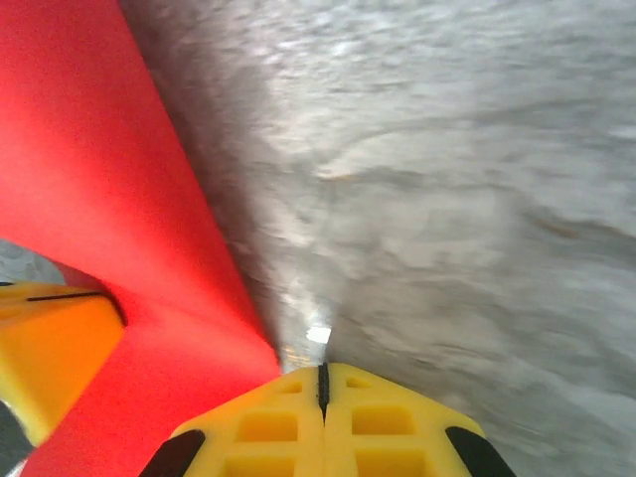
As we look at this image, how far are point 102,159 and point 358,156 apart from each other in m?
0.052

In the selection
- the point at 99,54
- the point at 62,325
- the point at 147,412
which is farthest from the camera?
the point at 147,412

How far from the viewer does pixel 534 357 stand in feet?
0.232

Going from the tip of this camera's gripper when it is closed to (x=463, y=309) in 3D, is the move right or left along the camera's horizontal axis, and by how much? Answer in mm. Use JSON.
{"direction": "right", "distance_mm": 27}

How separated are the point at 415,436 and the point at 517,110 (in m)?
0.054

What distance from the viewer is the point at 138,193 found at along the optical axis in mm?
84

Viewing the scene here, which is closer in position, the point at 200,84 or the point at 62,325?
the point at 200,84

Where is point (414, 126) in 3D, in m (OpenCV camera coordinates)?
(0.017, -0.020, 0.069)

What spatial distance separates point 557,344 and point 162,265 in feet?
0.268

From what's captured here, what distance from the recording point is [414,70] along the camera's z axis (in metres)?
0.067

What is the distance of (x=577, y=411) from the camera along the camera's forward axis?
7.0cm

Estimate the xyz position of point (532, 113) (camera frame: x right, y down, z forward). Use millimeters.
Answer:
(34, -20, 61)

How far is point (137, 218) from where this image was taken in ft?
0.276

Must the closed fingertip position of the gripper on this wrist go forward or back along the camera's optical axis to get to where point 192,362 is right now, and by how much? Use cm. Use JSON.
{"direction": "forward", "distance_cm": 2.5}

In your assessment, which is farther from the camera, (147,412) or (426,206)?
(147,412)

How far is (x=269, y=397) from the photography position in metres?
0.075

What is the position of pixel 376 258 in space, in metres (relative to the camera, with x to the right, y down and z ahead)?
(0.012, 0.004, 0.080)

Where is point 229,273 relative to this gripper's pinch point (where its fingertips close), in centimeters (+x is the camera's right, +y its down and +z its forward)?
(-2.4, -2.7, 0.4)

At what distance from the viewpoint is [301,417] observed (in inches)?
2.68

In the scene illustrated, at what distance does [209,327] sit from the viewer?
0.107 m

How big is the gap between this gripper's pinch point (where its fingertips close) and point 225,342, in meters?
0.031

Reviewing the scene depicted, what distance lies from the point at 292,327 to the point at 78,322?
0.068 m

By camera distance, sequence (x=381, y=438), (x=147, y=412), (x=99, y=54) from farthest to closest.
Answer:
(x=147, y=412), (x=99, y=54), (x=381, y=438)

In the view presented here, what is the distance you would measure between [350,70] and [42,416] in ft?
0.384

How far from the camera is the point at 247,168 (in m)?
0.089

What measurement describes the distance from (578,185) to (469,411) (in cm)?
4.9
